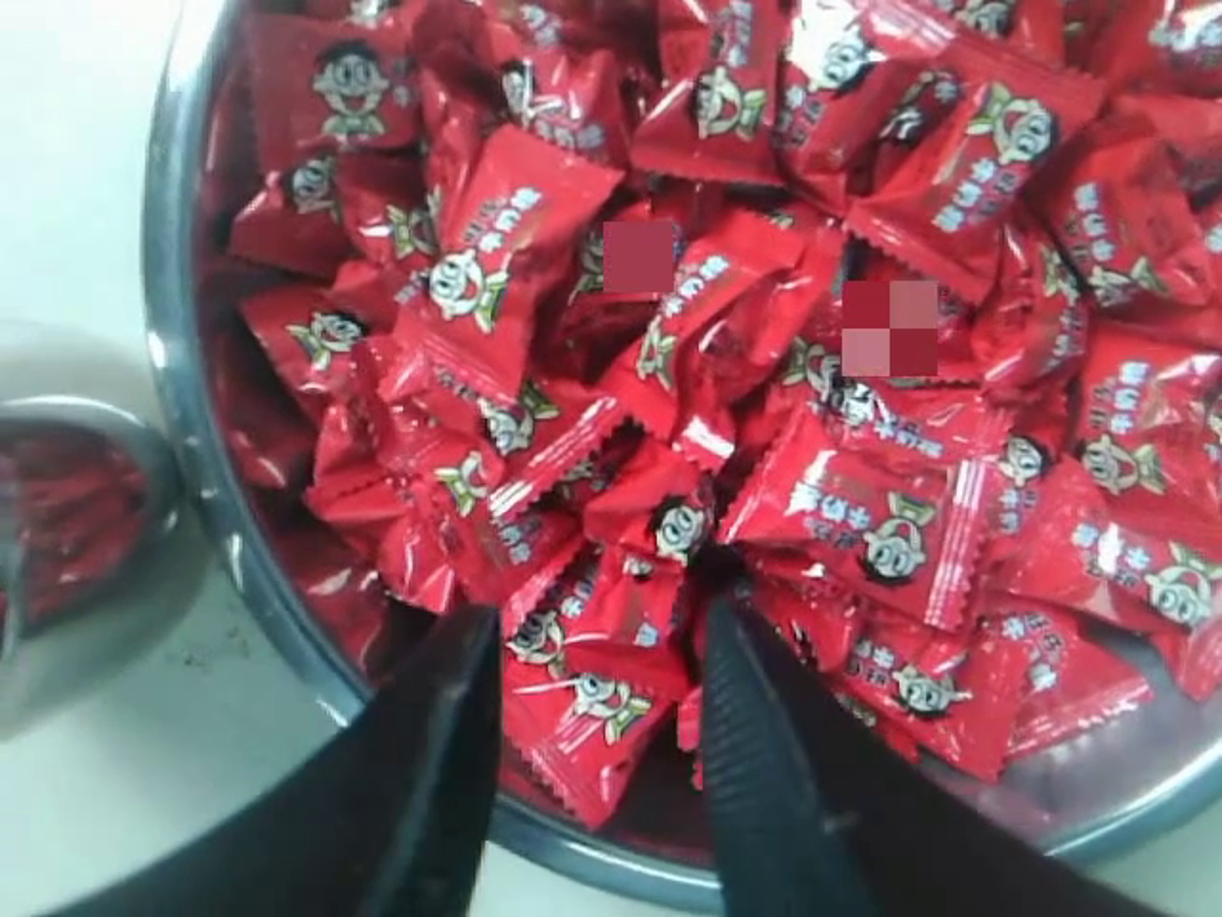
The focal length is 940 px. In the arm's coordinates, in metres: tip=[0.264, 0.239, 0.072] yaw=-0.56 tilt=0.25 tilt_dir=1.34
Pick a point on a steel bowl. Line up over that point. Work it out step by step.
Steel bowl: at (1114, 788)
Going straight down, the gripper lands at: (622, 571)
Offset right in the picture ≈ 0.091 m
Offset up in the picture ≈ -0.040 m
Picture right, in the arm's axes = (cos(yaw), sin(yaw)) = (cos(-0.56), sin(-0.56)) = (0.847, -0.531)
Picture up, in the arm's axes = (-sin(yaw), cos(yaw)) = (0.531, 0.847)
Move = offset right * picture right + offset up * picture up = 0.091 * (0.847, -0.531) + (-0.040) * (0.531, 0.847) = (0.056, -0.082) m
Goal = tip + move = (0.264, 0.239) + (0.056, -0.082) = (0.320, 0.157) m
Length of the move = sqrt(0.056^2 + (-0.082)^2) = 0.099 m
Lined up before moving (within 0.02 m)? 0.099 >= 0.02, so no
